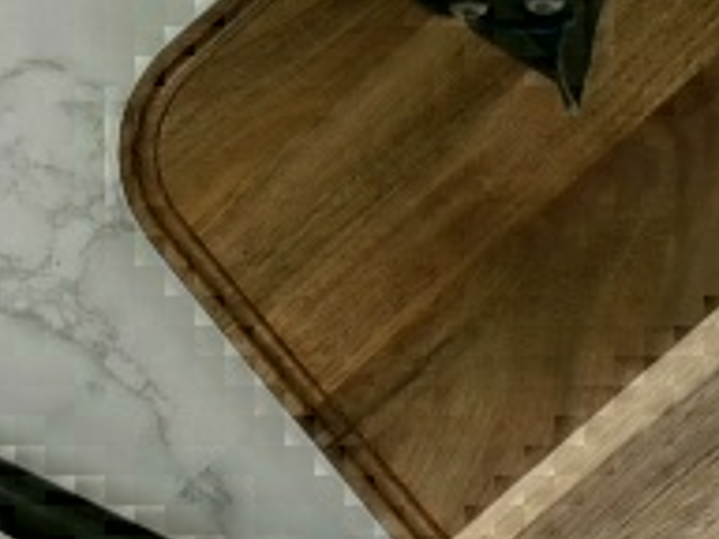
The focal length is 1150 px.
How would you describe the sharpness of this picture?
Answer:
Soft, with blocky compression artifacts.
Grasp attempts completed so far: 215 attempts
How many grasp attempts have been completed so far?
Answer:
So far, 215 grasp attempts have been completed.
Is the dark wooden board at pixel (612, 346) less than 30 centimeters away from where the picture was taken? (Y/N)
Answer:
N
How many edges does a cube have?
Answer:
A cube has 12 edges.
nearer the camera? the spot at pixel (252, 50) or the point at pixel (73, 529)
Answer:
the point at pixel (73, 529)
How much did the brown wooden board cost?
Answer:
The photo can't tell us what the board cost.
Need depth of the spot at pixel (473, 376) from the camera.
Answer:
43 centimeters
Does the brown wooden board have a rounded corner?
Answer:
Yes, the brown board has a rounded corner.
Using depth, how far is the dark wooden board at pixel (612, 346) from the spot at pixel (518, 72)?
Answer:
11 centimeters
